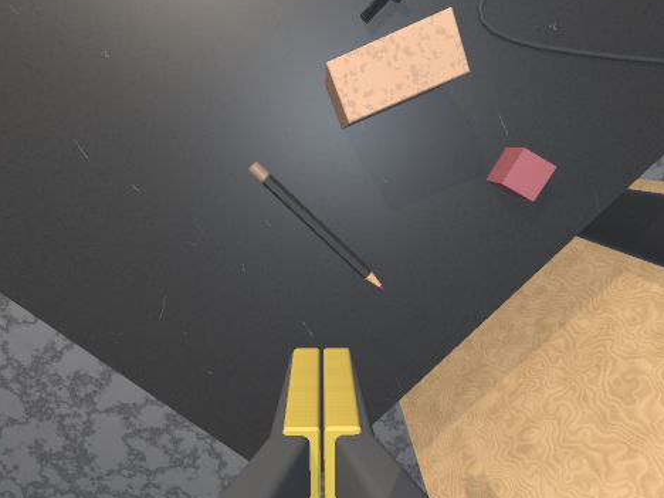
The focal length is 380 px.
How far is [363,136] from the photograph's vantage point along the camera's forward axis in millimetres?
302

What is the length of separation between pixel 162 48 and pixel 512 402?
0.643 meters

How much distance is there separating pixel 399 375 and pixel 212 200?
0.229 m

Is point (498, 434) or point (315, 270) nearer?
point (315, 270)

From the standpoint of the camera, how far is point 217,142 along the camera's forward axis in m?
0.300

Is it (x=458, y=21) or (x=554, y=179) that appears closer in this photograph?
(x=458, y=21)

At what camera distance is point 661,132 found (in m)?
0.307

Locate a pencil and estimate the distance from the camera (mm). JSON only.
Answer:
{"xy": [312, 222], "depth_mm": 308}

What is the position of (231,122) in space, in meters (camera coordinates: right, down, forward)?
(-0.077, -0.097, 0.296)

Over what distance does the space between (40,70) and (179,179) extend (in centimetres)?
12.3

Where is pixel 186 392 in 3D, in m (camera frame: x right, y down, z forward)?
(-0.136, 0.134, 0.356)

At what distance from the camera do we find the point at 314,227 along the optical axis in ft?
1.015

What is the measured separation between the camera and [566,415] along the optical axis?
51.7 centimetres

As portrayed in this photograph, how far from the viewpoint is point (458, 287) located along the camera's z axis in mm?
337

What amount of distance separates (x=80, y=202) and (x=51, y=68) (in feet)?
0.324

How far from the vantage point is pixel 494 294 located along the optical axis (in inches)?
13.36

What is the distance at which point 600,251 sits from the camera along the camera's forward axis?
66.7cm

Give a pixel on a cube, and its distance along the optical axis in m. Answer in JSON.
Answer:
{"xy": [521, 173], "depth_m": 0.284}

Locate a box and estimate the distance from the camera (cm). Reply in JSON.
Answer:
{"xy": [396, 68], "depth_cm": 21.4}

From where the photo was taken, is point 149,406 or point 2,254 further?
point 149,406
